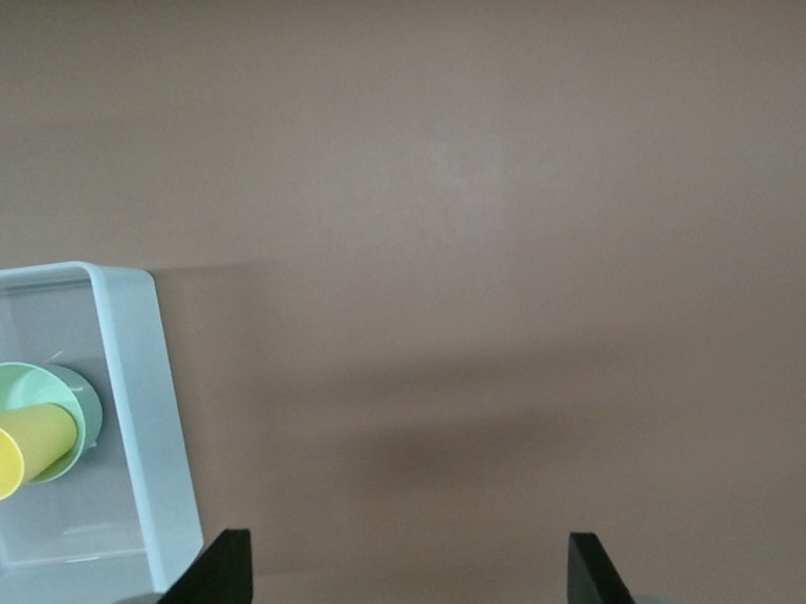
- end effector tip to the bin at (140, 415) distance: 40.3cm
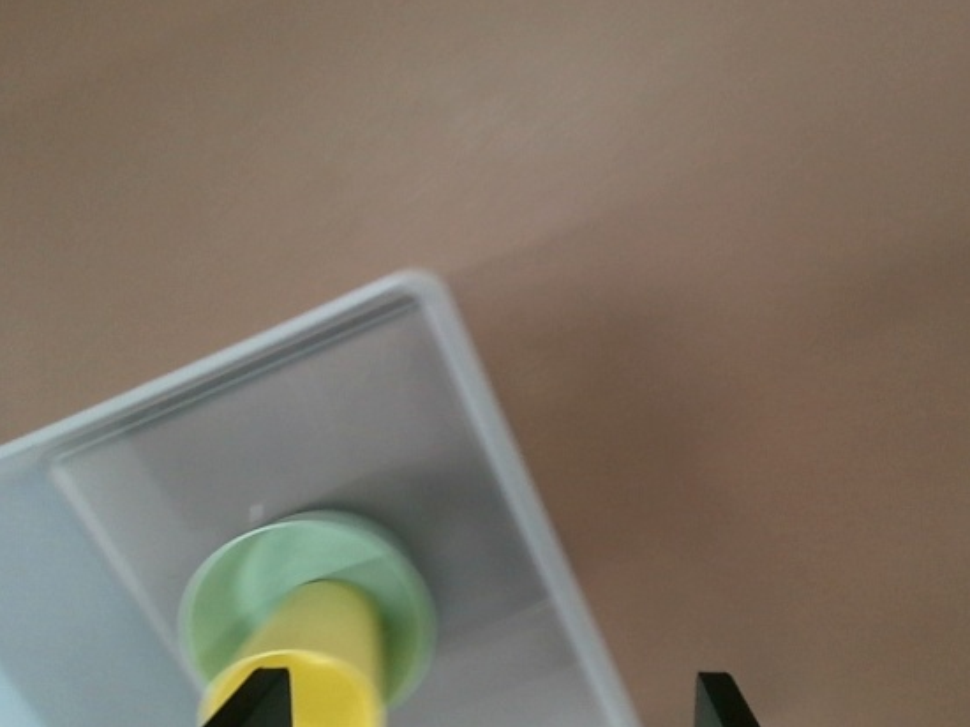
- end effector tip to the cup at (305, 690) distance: 13.5cm
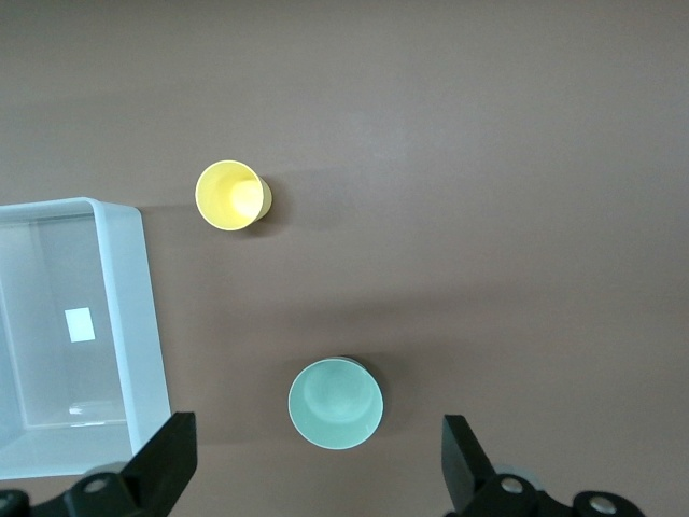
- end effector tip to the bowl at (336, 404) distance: 42.7cm
